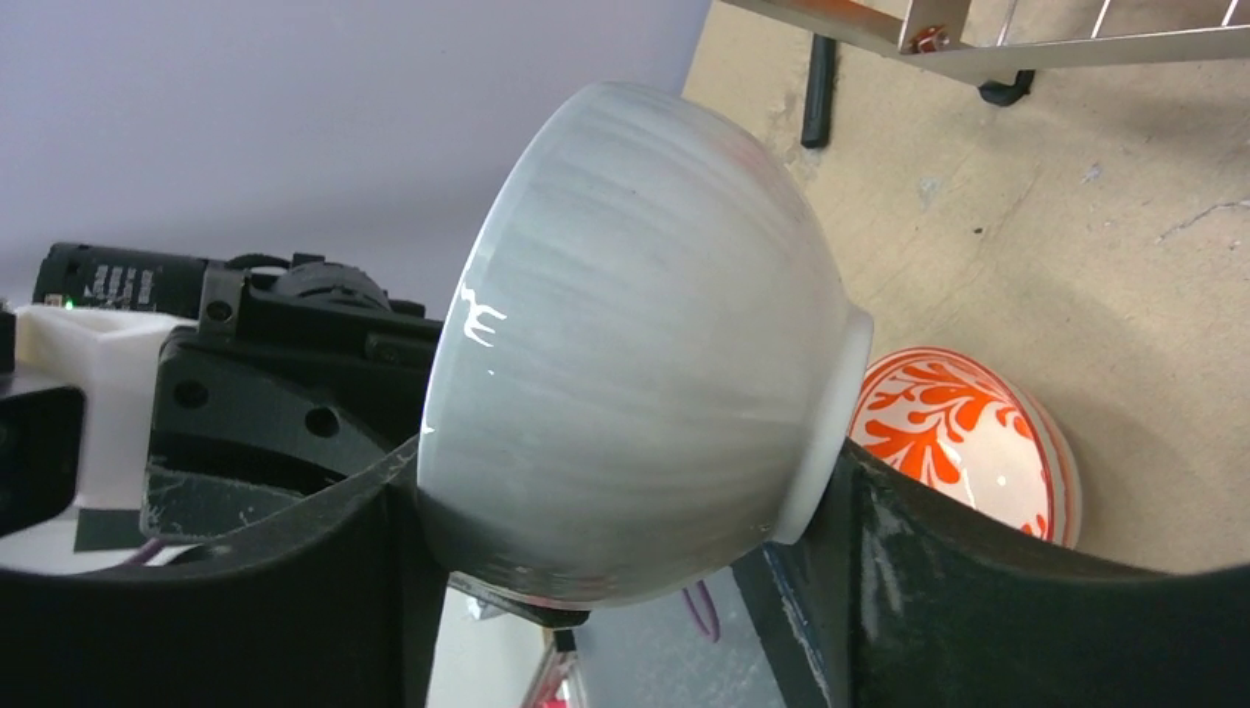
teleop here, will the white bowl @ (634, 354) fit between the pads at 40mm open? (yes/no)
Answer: no
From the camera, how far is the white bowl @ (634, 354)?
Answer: 95mm or so.
